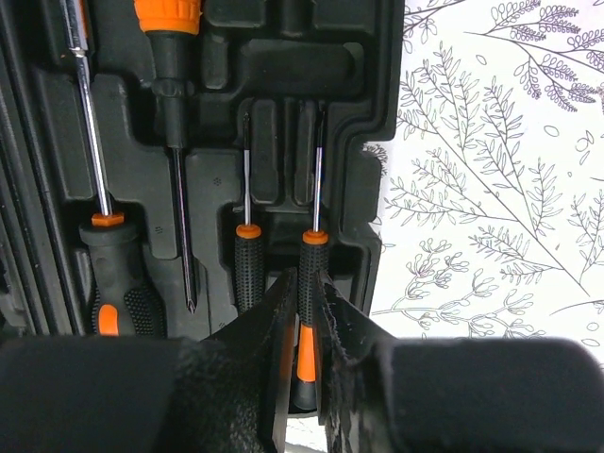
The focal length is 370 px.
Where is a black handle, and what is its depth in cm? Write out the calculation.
Position in the image: (250, 278)
Edge pixels: (235, 275), (263, 275)
Apparent size = 263 - 235 = 28 px
Physical size ≈ 1.3 cm
Depth = focal length × physical size / apparent size = 370 × 1.3 / 28 = 17.2 cm
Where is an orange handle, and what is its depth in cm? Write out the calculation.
Position in the image: (158, 14)
Edge pixels: (138, 17), (199, 17)
Apparent size = 199 - 138 = 61 px
Physical size ≈ 2.1 cm
Depth = focal length × physical size / apparent size = 370 × 2.1 / 61 = 12.7 cm
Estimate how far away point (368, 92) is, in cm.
14.1
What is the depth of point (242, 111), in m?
0.150
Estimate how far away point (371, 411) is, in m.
0.035
